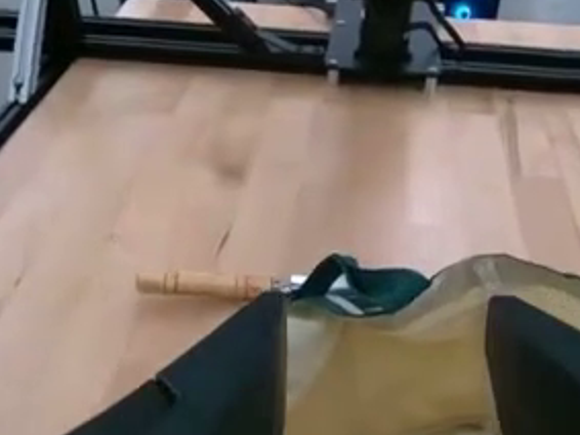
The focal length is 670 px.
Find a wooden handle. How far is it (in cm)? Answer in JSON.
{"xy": [175, 284], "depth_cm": 46.0}
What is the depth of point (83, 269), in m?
0.487
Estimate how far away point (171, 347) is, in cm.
43.5
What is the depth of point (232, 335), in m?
0.088
